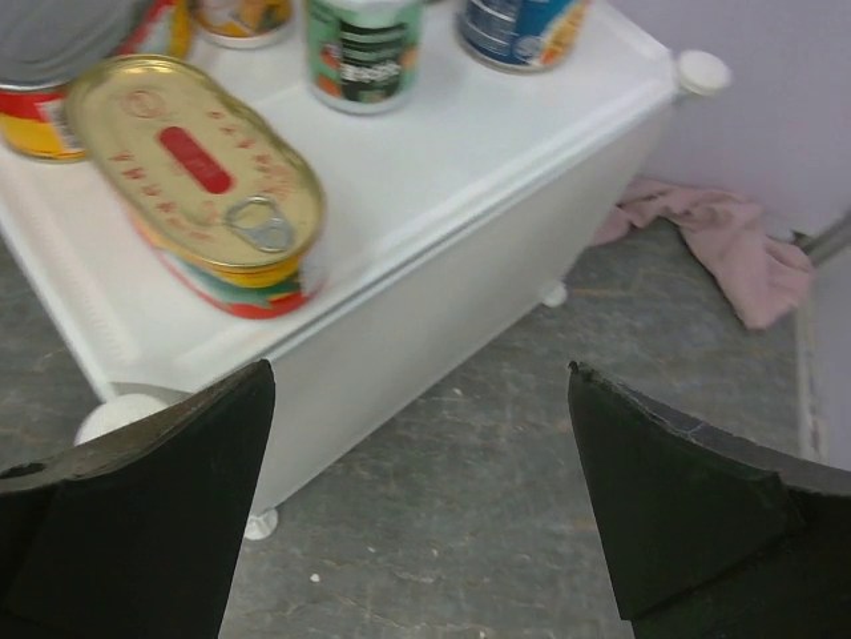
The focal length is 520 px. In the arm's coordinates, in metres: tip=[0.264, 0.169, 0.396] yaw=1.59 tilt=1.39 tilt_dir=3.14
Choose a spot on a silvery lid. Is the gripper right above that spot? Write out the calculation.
Silvery lid: at (51, 39)
Spot straight below the gripper: (383, 534)
Error right in the picture ~ -0.175 m
Error up in the picture ~ 0.180 m
Picture right, in the arm's axes = (cos(yaw), sin(yaw)) = (cos(1.59), sin(1.59)) = (-0.019, 1.000)
Picture up, in the arm's axes = (-sin(yaw), cos(yaw)) = (-1.000, -0.019)
Move = error right * picture right + error up * picture up = -0.175 * (-0.019, 1.000) + 0.180 * (-1.000, -0.019) = (-0.177, -0.178) m
Target = tip + move = (0.264, 0.169) + (-0.177, -0.178) = (0.087, -0.009) m
Length of the move = sqrt((-0.177)**2 + (-0.178)**2) = 0.251 m
Lined up (within 0.02 m)? 0.251 >= 0.02, so no
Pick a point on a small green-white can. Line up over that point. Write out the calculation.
Small green-white can: at (362, 40)
Spot straight below the gripper: (383, 534)
Error right in the picture ~ -0.027 m
Error up in the picture ~ 0.198 m
Picture right, in the arm's axes = (cos(yaw), sin(yaw)) = (cos(1.59), sin(1.59)) = (-0.019, 1.000)
Picture up, in the arm's axes = (-sin(yaw), cos(yaw)) = (-1.000, -0.019)
Move = error right * picture right + error up * picture up = -0.027 * (-0.019, 1.000) + 0.198 * (-1.000, -0.019) = (-0.197, -0.031) m
Target = tip + move = (0.264, 0.169) + (-0.197, -0.031) = (0.067, 0.138) m
Length of the move = sqrt((-0.197)**2 + (-0.031)**2) = 0.199 m
Already lined up (within 0.02 m)? 0.199 >= 0.02, so no
